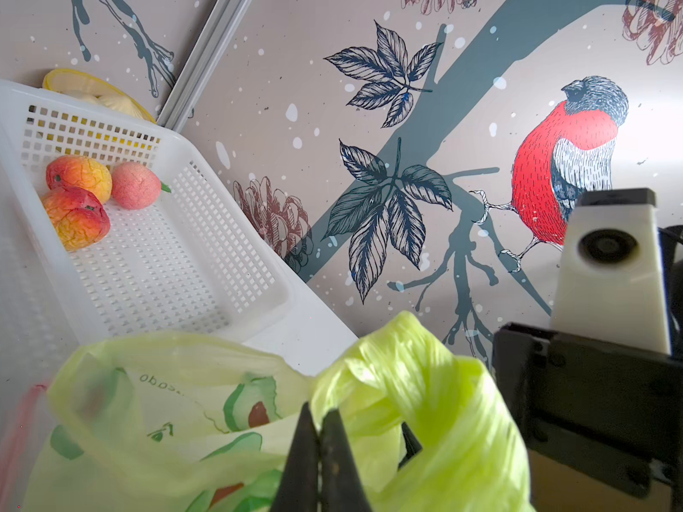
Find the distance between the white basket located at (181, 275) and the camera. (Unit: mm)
about 414 millimeters
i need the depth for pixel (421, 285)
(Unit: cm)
about 72.3 centimeters
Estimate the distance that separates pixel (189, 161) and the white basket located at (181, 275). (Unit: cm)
about 18.7 centimeters
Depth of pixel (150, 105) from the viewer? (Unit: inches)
about 24.8 inches
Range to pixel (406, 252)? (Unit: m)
about 0.702 meters
